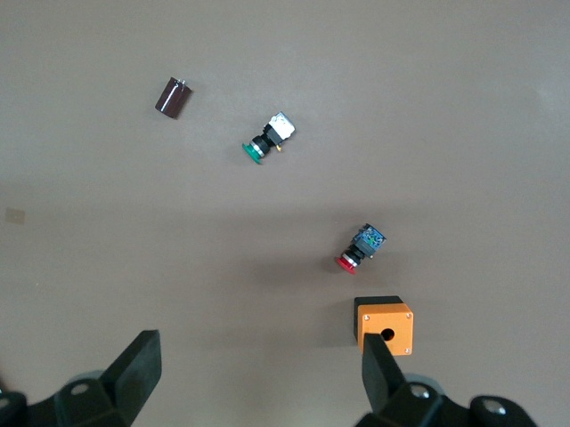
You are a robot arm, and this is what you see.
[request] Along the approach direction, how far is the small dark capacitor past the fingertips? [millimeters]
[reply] 353 millimetres or so.
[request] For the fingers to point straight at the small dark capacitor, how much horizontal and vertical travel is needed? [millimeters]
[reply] About 147 millimetres left and 191 millimetres up.
